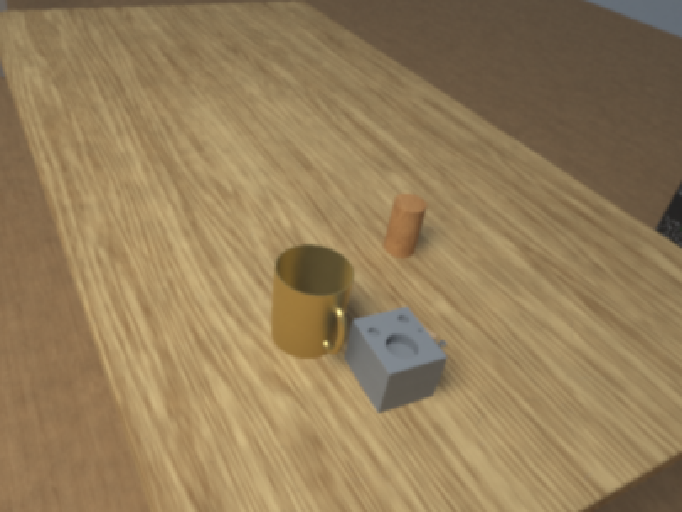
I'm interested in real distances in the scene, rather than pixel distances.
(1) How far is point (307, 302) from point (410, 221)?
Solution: ~0.276 meters.
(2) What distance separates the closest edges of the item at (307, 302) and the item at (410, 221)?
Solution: ~0.180 meters.
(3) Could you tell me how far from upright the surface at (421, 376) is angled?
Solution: ~0°.
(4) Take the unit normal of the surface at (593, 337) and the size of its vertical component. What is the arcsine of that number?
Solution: ~90°.
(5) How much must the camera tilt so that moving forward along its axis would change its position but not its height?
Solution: ~38°.
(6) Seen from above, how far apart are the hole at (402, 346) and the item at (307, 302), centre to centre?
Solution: ~0.129 meters.
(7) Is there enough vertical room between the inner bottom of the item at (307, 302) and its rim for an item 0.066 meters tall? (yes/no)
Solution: Yes.
